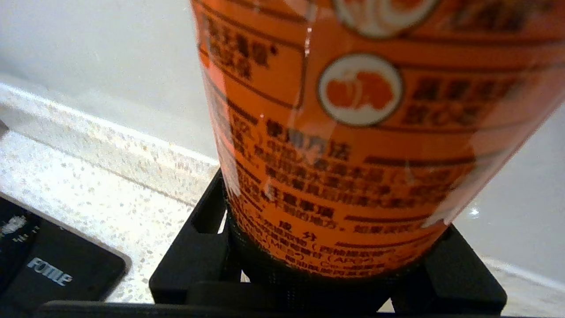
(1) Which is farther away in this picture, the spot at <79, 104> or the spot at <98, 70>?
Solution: the spot at <79, 104>
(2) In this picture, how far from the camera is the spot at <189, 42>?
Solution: 141 millimetres
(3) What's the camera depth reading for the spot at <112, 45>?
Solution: 163 millimetres
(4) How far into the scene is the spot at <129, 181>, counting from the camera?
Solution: 235 millimetres
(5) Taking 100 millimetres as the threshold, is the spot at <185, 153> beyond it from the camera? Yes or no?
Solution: yes
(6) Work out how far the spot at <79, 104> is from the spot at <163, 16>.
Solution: 133 millimetres
